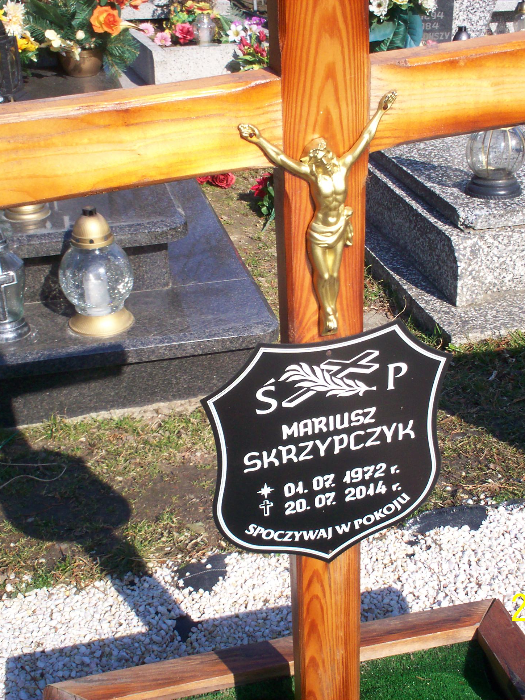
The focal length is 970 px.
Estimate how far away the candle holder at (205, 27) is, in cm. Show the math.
Edge pixels: (203, 13), (203, 46)
Physical span ≈ 17.8 cm
Apparent span = 46 − 13 = 33 px
Distance from the camera = focal length × physical span ÷ apparent span = 970 × 17.8 ÷ 33 = 523.2 cm
